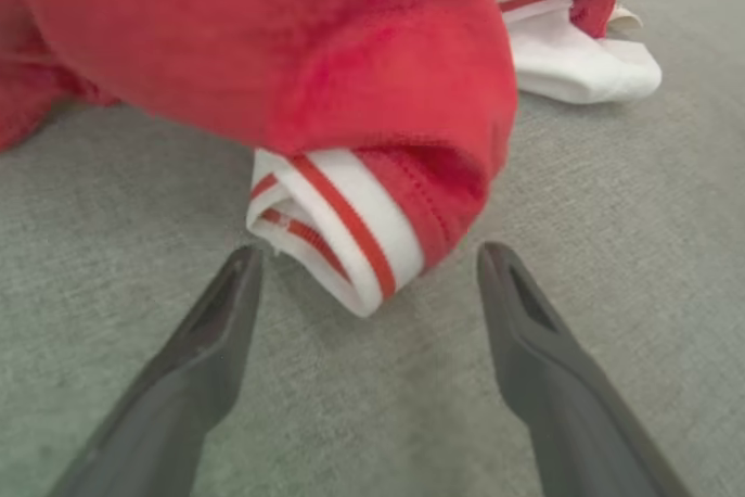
length (the cuff near (326, 216)): 4cm
range to the cuff near (326, 216): 10cm
